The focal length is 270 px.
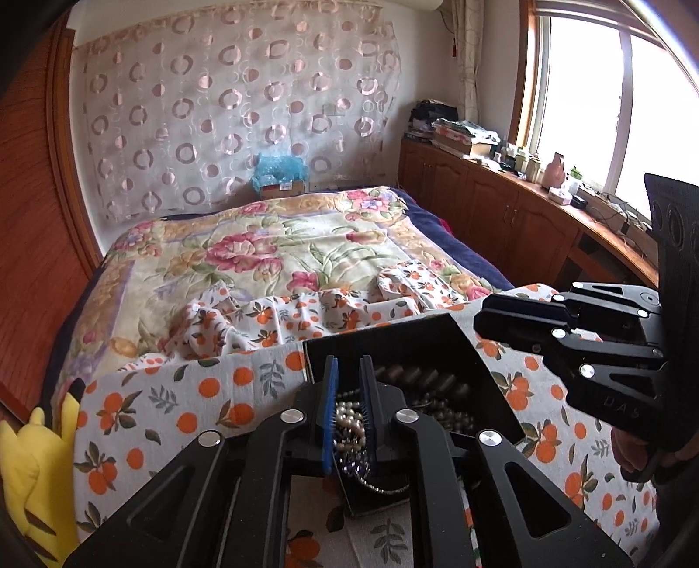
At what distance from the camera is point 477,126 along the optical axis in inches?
54.97

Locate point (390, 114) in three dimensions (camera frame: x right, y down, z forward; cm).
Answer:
(31.4, -138.3, 168.0)

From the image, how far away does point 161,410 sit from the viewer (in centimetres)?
18.5

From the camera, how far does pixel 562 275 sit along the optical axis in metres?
1.019

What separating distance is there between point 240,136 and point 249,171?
0.273 meters

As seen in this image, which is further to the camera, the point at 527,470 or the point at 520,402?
the point at 520,402

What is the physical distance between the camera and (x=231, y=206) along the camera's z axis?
1.726 m

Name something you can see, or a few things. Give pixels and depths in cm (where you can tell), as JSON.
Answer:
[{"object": "orange-print cloth", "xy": [209, 393], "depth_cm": 20.7}, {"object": "black jewelry box", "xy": [445, 341], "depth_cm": 22.1}, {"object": "yellow plush toy", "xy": [26, 463]}, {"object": "white pearl necklace", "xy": [347, 419]}, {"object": "floral quilt", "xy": [261, 244], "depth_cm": 93.0}]

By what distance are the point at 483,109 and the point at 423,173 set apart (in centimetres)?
74.5

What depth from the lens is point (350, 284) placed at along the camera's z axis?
765mm

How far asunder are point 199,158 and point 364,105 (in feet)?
3.932

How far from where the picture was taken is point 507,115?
1300 mm

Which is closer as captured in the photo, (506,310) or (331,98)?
(506,310)

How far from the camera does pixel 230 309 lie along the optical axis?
0.617 meters

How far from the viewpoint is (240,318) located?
59.5 centimetres

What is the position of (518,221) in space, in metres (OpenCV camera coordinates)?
(0.889, -0.398, 1.164)

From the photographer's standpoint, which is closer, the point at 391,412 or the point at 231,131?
the point at 391,412

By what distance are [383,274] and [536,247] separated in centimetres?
91.8
